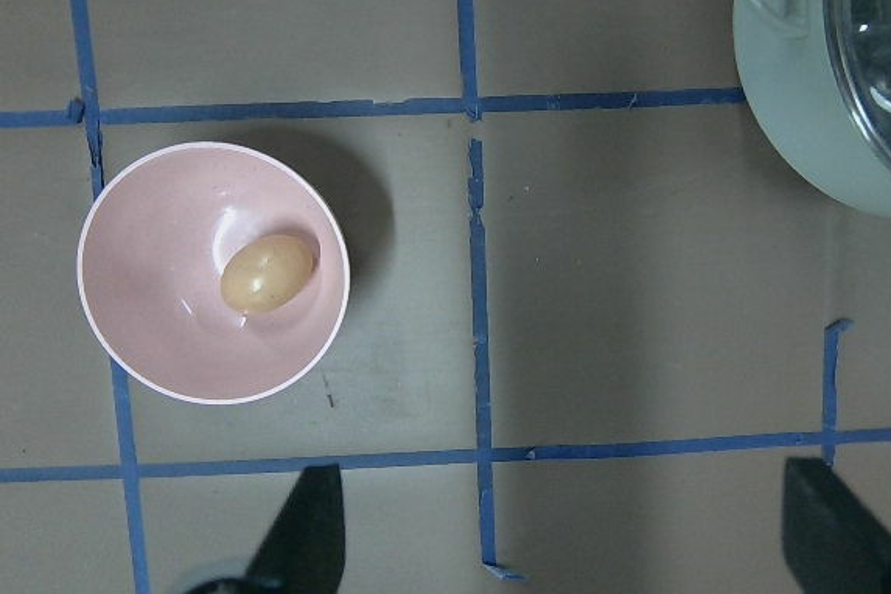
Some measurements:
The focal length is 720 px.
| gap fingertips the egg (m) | 0.311 |
